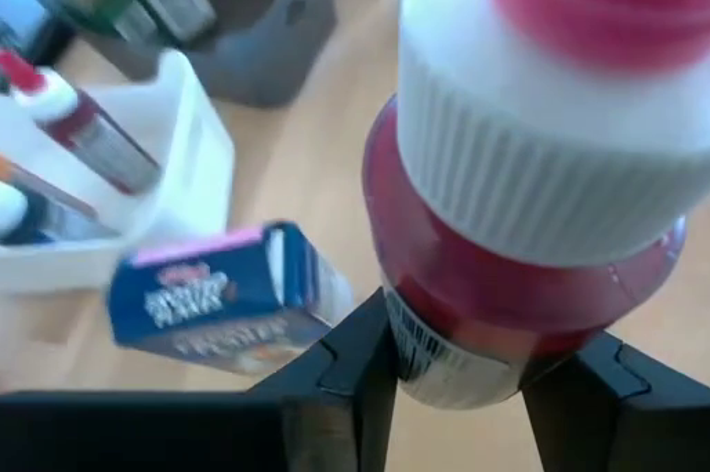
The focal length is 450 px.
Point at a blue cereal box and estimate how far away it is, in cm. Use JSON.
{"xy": [225, 301], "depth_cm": 16.6}
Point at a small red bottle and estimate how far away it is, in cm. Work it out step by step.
Pixel: (66, 112)
Edge pixels: (56, 139), (90, 98)
Size in pixels = √((90 - 56)² + (139 - 98)²) = 53 px
Real size ≈ 3.3 cm
Depth = focal length · real size / size in pixels = 450 · 3.3 / 53 = 28.0 cm
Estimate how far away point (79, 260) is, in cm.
25.3
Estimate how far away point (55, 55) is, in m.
0.413
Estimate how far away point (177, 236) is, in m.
0.265
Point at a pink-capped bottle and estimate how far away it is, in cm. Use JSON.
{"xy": [600, 86], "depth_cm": 3.2}
